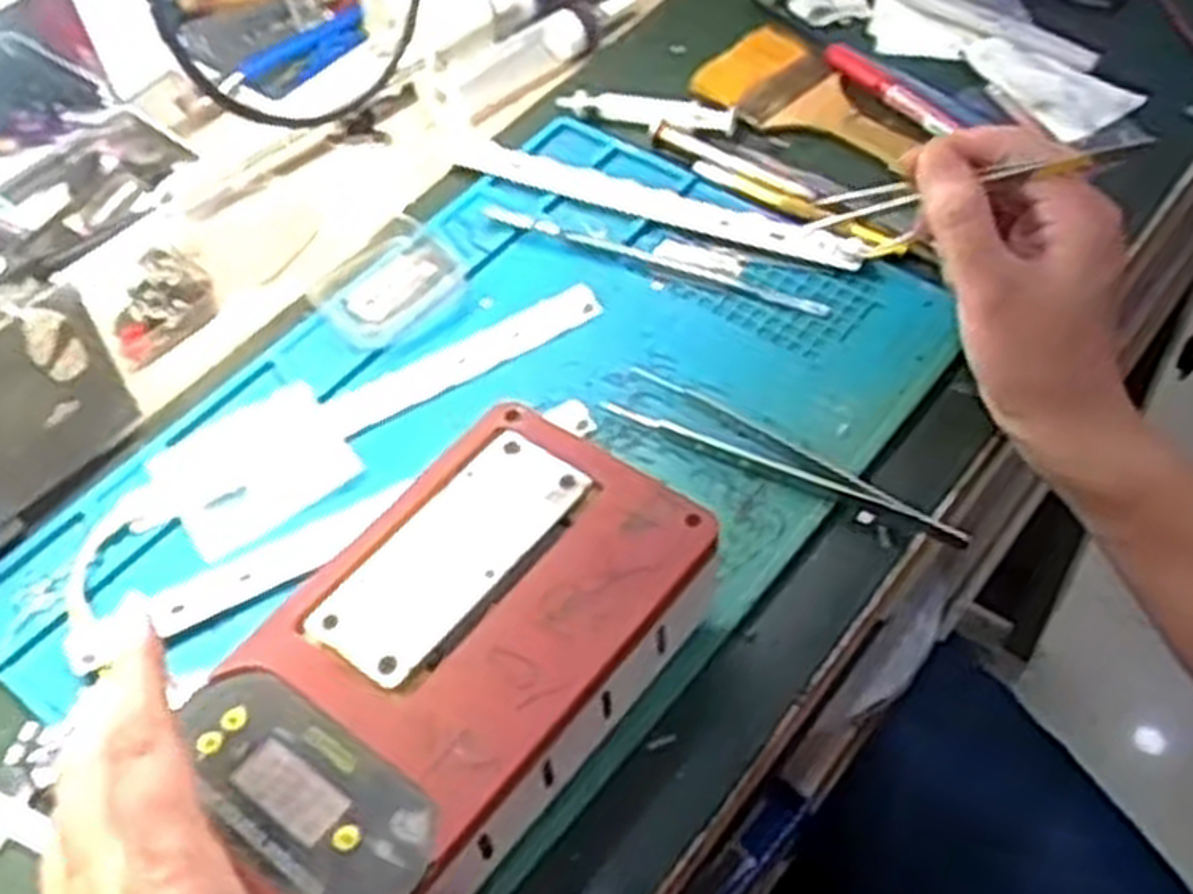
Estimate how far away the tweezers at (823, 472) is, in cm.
49.2
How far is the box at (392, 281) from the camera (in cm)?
57.1
